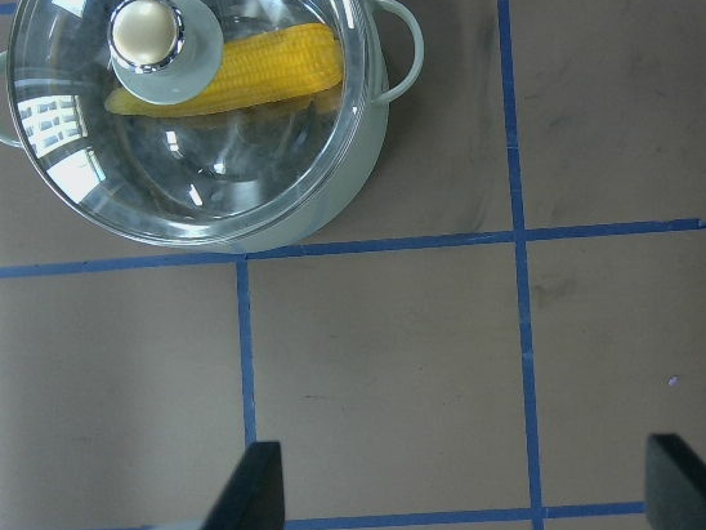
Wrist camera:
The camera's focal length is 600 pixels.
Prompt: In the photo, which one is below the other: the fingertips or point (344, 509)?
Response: point (344, 509)

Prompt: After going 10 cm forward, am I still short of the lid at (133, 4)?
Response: yes

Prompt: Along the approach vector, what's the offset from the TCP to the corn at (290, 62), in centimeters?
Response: 28.2 cm

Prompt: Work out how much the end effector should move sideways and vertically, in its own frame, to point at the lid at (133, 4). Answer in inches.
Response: left by 6.6 in, up by 6.6 in

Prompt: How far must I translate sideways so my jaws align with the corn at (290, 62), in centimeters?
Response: left by 10.2 cm

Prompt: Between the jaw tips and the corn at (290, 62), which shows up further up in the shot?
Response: the corn at (290, 62)

